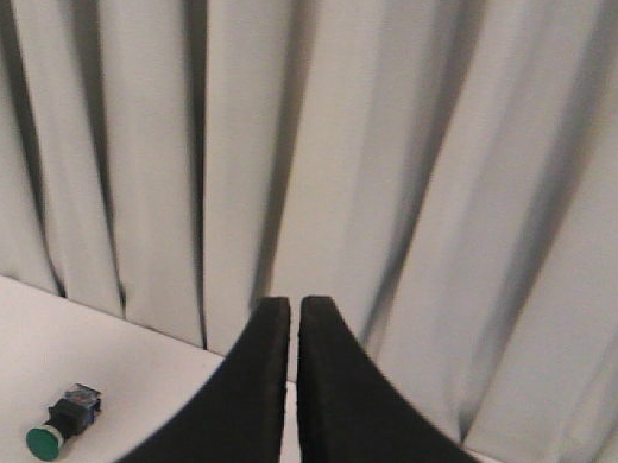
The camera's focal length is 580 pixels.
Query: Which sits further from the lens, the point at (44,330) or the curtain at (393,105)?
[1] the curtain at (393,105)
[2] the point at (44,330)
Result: 2
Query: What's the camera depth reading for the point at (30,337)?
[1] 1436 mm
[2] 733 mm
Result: 2
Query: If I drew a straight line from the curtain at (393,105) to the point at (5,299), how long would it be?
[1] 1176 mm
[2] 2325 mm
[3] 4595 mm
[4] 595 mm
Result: 4
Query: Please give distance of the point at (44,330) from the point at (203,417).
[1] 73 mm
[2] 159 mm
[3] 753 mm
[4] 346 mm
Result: 3
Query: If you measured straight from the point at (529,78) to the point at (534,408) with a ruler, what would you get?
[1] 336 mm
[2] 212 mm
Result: 1
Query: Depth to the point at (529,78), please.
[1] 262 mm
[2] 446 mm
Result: 2
